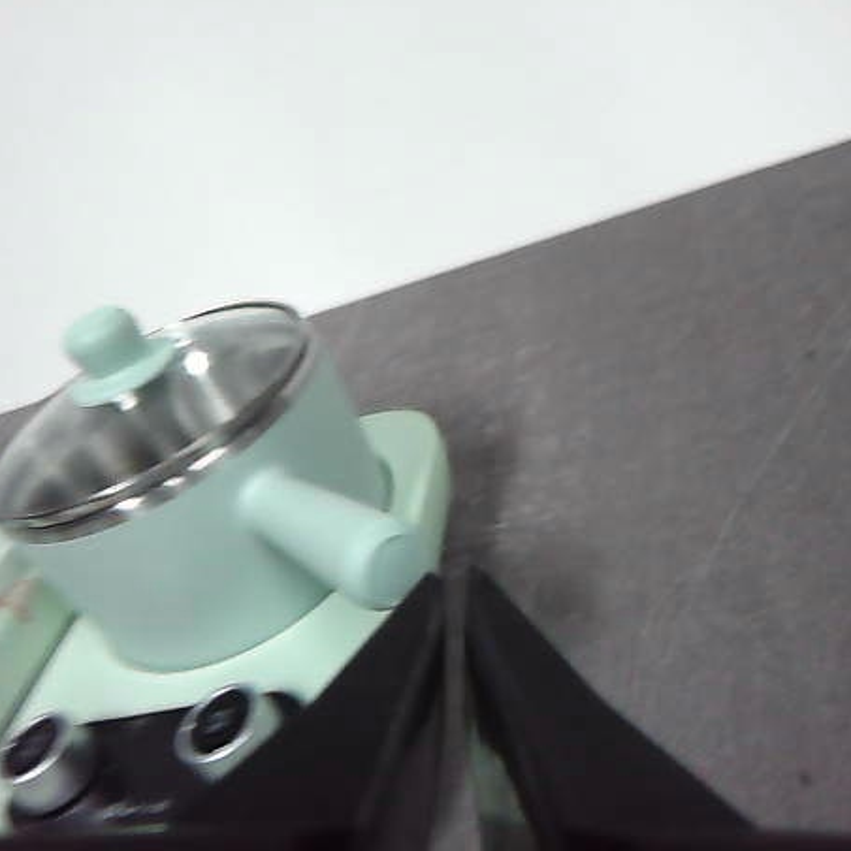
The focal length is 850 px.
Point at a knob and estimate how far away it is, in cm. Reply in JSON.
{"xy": [48, 761], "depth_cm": 31.8}
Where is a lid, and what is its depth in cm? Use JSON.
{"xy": [164, 398], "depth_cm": 36.9}
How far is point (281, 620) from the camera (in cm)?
35.4
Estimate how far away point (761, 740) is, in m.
0.30
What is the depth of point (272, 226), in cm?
78.1
